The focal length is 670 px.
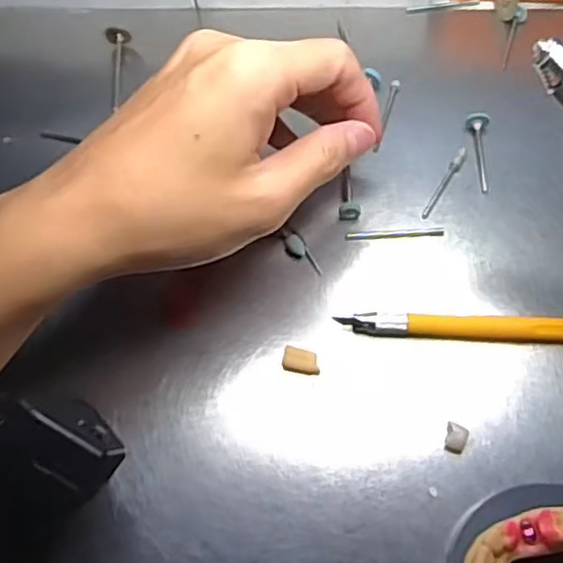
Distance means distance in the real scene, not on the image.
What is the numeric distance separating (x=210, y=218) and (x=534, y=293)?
5.94 inches

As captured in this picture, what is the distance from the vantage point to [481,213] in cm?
29.9

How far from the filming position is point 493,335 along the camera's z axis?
10.52 inches

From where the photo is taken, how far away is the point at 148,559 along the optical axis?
0.816 feet

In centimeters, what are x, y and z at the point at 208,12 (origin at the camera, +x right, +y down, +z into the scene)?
(-4.1, -15.2, 37.6)

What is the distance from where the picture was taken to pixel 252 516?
25.3 centimetres

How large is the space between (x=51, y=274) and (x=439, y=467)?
0.154 meters

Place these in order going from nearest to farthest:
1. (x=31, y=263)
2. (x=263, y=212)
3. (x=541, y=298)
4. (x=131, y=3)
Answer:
(x=31, y=263)
(x=263, y=212)
(x=541, y=298)
(x=131, y=3)

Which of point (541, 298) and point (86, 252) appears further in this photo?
point (541, 298)

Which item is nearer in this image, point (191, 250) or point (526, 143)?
point (191, 250)

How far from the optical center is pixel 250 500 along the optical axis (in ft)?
0.836

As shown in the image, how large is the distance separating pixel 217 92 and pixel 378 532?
0.164m

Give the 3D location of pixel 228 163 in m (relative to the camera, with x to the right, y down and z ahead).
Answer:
(-0.016, -0.037, 0.213)

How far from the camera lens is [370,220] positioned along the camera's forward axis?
0.299 metres

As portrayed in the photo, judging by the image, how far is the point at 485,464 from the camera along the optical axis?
25.3cm

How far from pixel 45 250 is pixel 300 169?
0.085 m

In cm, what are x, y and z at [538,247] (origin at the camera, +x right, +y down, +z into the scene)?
(11.5, -1.5, 29.0)

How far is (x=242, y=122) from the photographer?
212 mm

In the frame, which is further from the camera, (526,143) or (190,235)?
(526,143)

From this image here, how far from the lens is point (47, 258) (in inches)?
7.95

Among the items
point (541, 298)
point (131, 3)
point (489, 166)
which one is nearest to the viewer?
point (541, 298)

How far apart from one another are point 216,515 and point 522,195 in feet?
0.620

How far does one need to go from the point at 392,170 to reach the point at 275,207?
103mm
